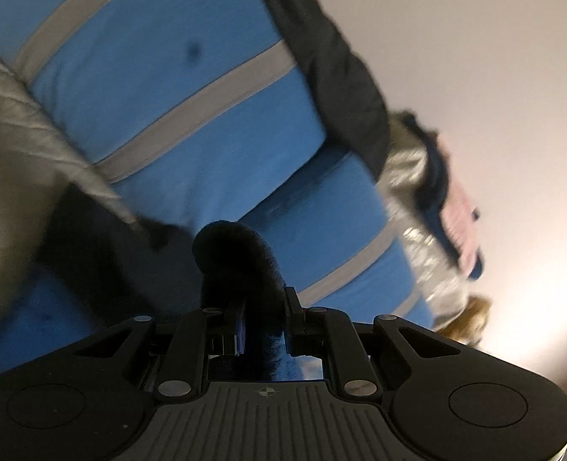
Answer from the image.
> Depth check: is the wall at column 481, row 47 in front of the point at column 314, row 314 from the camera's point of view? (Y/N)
N.
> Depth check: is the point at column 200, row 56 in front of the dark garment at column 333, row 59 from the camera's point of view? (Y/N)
Y.
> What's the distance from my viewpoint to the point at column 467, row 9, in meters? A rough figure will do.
0.50
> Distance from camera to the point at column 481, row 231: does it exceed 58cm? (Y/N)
Y.
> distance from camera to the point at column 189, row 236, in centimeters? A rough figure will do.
43
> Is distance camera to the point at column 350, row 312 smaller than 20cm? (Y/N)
N.
